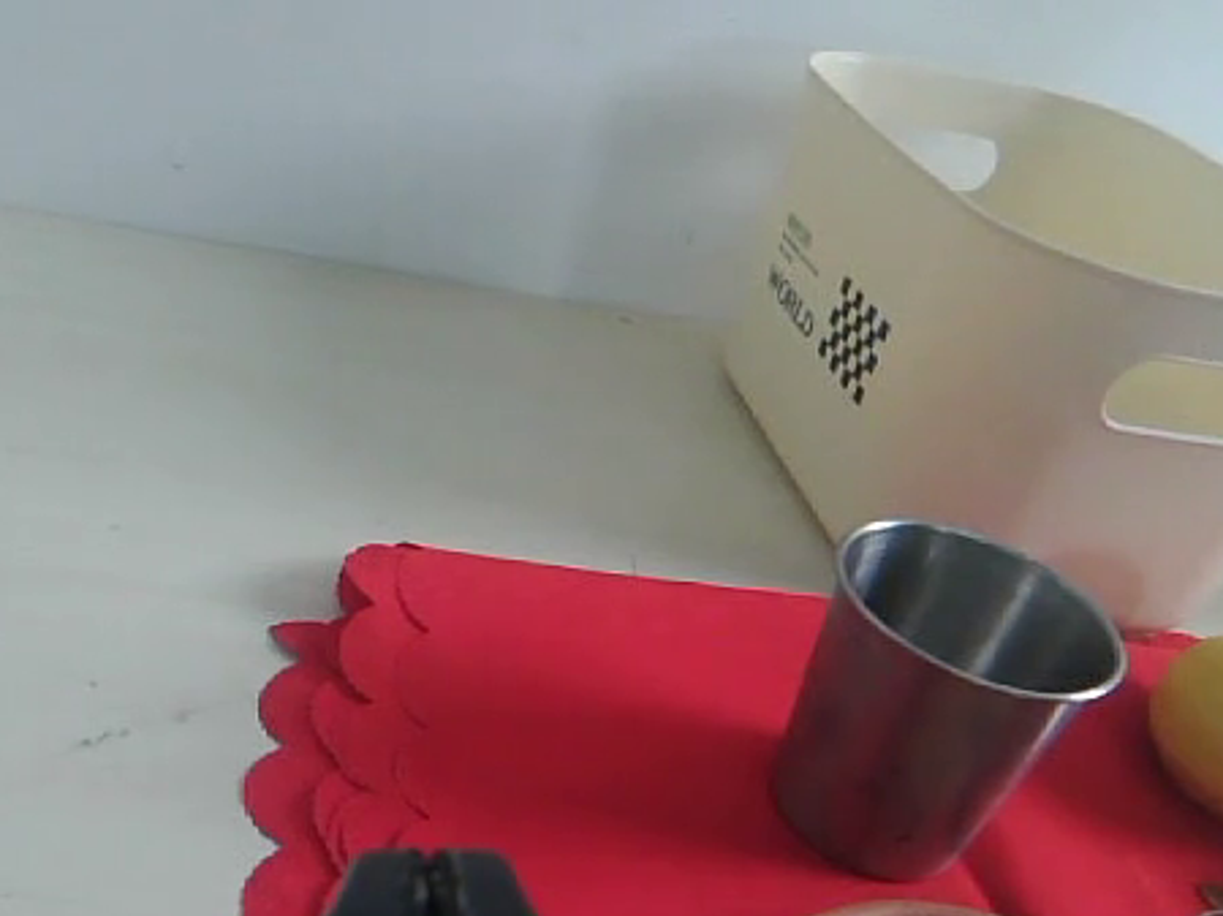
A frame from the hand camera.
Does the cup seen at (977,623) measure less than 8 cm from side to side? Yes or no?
yes
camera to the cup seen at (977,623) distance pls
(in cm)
That's 37.4 cm.
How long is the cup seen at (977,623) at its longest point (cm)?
That's around 9.8 cm.
